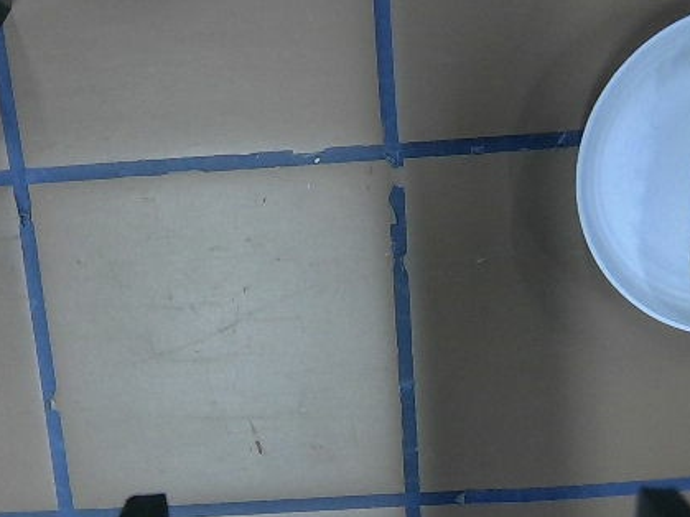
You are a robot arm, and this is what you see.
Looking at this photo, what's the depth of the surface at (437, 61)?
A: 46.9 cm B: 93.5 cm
A
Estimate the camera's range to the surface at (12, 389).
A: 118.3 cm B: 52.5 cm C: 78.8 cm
B
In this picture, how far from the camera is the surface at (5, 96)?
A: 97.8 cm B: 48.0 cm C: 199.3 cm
B
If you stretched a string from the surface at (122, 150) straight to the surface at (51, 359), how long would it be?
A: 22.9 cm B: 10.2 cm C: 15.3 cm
C
